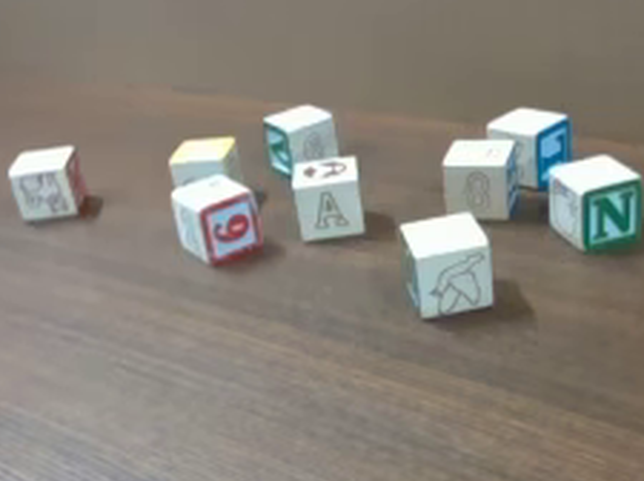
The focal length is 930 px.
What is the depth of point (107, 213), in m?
0.506
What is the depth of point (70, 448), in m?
0.322
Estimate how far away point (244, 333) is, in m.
0.376
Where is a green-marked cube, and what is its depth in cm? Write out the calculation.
Pixel: (593, 201)
Edges: (550, 203), (642, 203)
Size in pixels = 642 - 550 = 92 px
True size ≈ 3.9 cm
Distance from the camera = focal length * true size / size in pixels = 930 * 3.9 / 92 = 39.4 cm
